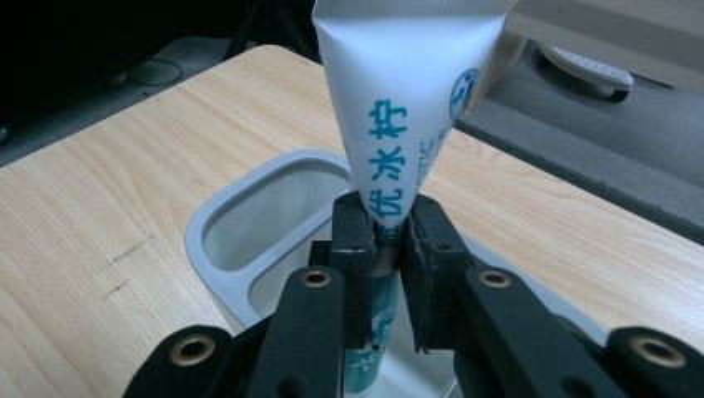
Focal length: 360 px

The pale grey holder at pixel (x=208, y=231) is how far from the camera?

The camera sees the pale grey holder at pixel (x=208, y=231) at a depth of 14.0 centimetres.

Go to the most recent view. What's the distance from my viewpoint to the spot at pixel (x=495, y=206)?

The spot at pixel (x=495, y=206) has a depth from the camera of 30.0 centimetres.

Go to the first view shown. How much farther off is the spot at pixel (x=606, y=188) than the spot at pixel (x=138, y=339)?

Taking the spot at pixel (x=138, y=339) as the reference, the spot at pixel (x=606, y=188) is farther away by 97.9 centimetres.

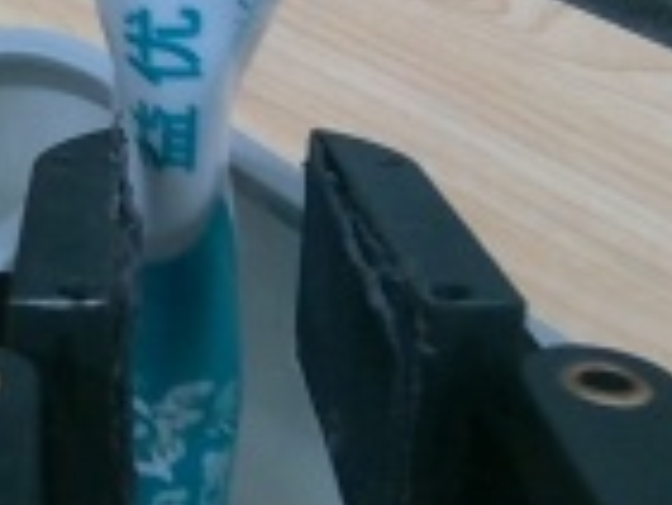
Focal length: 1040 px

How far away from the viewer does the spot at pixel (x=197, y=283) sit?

The depth of the spot at pixel (x=197, y=283) is 10.2 centimetres.

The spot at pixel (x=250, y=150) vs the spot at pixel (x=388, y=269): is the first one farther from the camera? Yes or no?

Yes

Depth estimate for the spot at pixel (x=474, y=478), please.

Seen from the camera, the spot at pixel (x=474, y=478) lies at a depth of 8.1 centimetres.

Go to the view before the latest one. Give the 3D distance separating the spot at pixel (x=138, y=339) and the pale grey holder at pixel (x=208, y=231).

The 3D distance between the spot at pixel (x=138, y=339) and the pale grey holder at pixel (x=208, y=231) comes to 12.4 centimetres.

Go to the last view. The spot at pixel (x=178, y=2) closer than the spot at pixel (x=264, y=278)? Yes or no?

Yes

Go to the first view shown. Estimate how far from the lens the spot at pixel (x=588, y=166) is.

The camera's distance to the spot at pixel (x=588, y=166) comes out to 125.4 centimetres.

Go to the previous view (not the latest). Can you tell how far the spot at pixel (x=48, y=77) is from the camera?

The range from the camera to the spot at pixel (x=48, y=77) is 119.2 centimetres.

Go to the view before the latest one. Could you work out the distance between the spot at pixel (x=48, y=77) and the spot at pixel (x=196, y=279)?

A straight line from the spot at pixel (x=48, y=77) to the spot at pixel (x=196, y=279) would be 139.0 centimetres long.

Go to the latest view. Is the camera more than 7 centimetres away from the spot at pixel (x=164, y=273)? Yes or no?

Yes

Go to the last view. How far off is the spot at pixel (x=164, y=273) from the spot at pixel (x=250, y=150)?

As the crow flies, the spot at pixel (x=250, y=150) to the spot at pixel (x=164, y=273) is 6.2 centimetres.

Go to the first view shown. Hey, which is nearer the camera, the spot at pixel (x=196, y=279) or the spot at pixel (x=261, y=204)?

Between the spot at pixel (x=196, y=279) and the spot at pixel (x=261, y=204), the lens is nearest to the spot at pixel (x=261, y=204).

